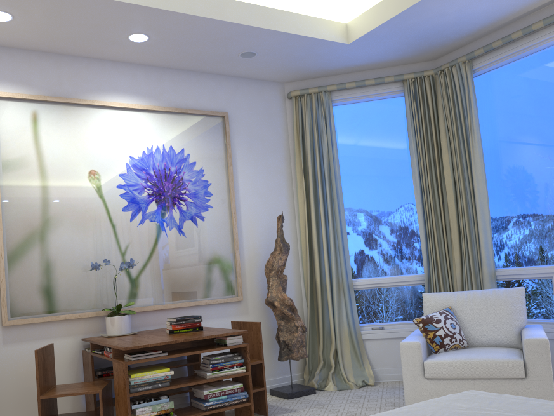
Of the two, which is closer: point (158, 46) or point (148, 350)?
point (148, 350)

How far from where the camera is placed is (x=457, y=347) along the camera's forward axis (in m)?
3.45

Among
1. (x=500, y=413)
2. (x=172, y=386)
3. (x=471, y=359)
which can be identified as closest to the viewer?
(x=500, y=413)

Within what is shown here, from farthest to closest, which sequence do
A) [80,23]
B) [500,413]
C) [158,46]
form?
1. [158,46]
2. [80,23]
3. [500,413]

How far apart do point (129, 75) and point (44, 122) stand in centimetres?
72

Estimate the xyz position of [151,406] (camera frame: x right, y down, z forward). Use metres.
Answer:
(-0.66, 1.04, 2.87)

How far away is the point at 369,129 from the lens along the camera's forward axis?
185 inches

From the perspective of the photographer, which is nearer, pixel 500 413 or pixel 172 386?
pixel 500 413

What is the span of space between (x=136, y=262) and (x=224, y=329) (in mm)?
895

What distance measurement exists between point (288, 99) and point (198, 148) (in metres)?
0.97

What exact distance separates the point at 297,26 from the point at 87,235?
199cm

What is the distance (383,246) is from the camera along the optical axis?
15.0 feet

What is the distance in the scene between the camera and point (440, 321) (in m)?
3.49

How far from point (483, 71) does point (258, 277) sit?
227 centimetres

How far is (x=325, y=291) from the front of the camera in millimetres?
4520

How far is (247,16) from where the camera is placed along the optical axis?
3.66 m

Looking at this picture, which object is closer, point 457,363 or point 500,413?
point 500,413

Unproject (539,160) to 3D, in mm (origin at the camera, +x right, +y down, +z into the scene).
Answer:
(1789, -321, 3907)

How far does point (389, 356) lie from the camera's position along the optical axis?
441cm

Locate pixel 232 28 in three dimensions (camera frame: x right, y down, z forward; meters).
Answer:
(-0.29, -1.15, 3.67)

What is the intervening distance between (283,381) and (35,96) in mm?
2731

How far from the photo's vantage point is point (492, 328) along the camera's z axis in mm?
3496

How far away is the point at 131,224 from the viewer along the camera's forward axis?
3889 mm
